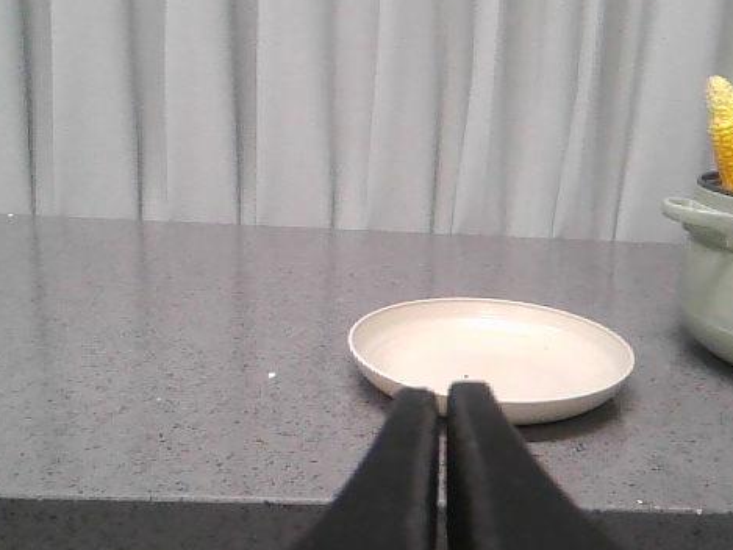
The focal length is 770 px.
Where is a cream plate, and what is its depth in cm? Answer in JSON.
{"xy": [491, 353], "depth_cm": 56.4}
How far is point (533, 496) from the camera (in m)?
0.08
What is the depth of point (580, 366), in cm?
54.3
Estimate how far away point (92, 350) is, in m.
0.55
